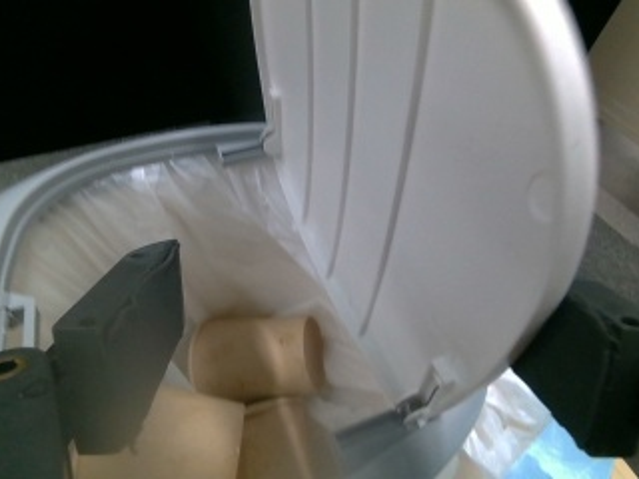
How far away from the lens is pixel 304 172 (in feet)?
0.667

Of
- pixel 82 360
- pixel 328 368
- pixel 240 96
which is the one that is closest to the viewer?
pixel 82 360

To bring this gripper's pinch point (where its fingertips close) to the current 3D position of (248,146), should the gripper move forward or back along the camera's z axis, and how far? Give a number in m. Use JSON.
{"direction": "forward", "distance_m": 0.110}

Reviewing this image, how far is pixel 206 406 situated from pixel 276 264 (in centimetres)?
10.2

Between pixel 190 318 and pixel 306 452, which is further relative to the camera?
pixel 190 318

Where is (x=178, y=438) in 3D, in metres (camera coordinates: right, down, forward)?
(-0.076, 0.107, 0.228)

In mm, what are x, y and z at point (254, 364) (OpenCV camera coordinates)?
(-45, 86, 297)

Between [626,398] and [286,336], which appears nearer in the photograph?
[626,398]

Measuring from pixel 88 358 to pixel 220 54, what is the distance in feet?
4.521

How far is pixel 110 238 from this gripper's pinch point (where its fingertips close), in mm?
166

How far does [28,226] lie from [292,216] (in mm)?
123

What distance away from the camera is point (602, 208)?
1650mm

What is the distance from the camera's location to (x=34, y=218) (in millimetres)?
189

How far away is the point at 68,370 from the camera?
6.3 centimetres

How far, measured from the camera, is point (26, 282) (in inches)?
7.19

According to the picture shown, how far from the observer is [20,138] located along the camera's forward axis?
1.274m

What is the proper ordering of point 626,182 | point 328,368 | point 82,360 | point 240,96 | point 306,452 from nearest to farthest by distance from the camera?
point 82,360
point 306,452
point 328,368
point 240,96
point 626,182

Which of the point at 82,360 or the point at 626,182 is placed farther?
the point at 626,182

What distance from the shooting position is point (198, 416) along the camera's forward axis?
0.238 m

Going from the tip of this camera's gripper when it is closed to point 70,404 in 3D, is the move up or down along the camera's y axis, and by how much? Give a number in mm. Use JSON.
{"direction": "down", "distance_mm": 19}

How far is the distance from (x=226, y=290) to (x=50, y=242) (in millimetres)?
135

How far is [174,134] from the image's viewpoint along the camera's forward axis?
0.218 m

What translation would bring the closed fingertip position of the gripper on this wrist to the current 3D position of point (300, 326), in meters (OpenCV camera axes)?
(-0.016, 0.054, 0.191)

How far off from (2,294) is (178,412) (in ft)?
0.384

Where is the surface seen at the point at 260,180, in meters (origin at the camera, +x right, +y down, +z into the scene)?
(-0.032, -0.032, 0.232)

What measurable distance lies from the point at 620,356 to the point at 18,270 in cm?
20.3

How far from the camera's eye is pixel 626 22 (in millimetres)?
1343
